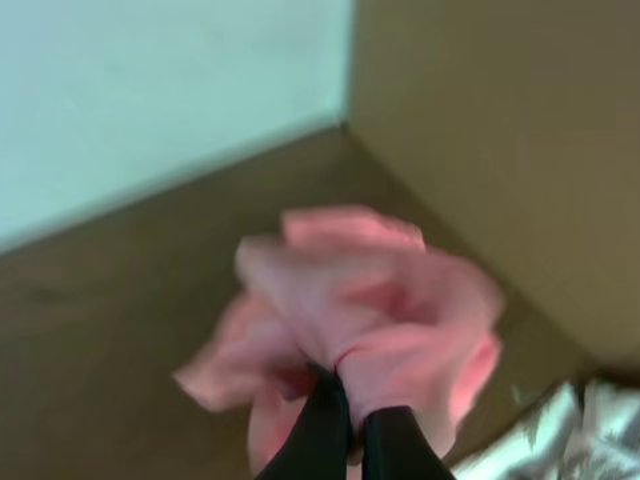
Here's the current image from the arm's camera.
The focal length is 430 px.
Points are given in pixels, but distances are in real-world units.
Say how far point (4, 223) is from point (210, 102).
8.9 inches.
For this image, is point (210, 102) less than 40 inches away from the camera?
Yes.
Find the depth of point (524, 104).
13.2 inches.
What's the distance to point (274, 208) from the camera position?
19.4 inches.
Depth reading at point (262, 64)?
18.3 inches.
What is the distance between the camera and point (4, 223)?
16.9 inches.
